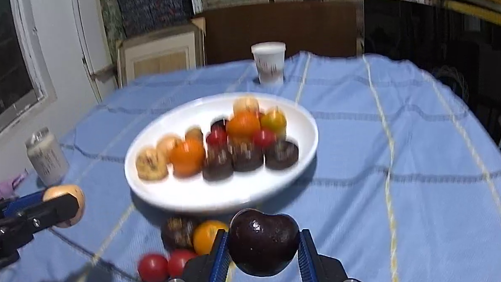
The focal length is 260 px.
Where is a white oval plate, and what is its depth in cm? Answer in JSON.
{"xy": [193, 195], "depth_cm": 28.7}
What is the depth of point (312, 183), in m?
0.29
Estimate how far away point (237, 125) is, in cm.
33.6
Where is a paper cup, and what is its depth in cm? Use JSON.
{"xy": [268, 55], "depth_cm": 49.2}
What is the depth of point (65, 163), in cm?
36.4
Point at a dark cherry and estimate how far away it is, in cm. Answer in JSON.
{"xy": [263, 242], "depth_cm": 10.8}
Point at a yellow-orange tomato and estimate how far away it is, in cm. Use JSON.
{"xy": [186, 157], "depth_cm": 29.5}
